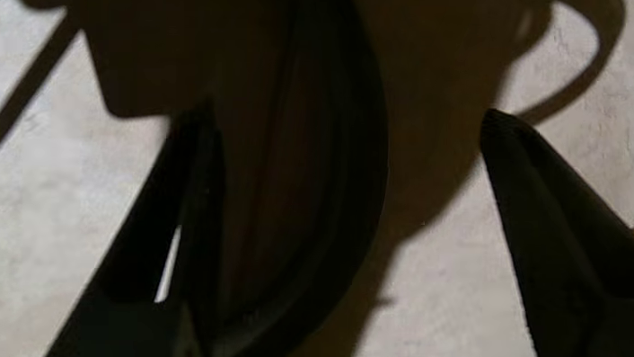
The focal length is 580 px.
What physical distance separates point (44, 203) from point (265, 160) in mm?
70

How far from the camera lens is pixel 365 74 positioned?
0.160 m

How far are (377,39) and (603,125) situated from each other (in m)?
0.094

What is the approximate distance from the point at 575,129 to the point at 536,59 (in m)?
0.037

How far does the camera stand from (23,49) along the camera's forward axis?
0.147m

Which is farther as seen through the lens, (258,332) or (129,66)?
(258,332)

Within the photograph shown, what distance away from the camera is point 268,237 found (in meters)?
0.208

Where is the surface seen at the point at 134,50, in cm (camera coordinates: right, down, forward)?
(-4.9, -3.4, 15.2)

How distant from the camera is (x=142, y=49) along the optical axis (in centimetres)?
15.2

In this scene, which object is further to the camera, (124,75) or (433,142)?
(433,142)

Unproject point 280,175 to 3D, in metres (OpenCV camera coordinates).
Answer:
(-0.012, -0.001, 0.190)

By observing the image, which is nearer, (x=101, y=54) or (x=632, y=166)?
(x=101, y=54)

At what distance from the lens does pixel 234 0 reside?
0.148 m

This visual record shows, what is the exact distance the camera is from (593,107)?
0.195 metres

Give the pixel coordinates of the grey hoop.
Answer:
(311, 91)

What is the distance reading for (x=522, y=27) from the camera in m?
0.169

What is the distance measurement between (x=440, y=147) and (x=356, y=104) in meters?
0.043

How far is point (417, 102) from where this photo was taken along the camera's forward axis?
180 millimetres
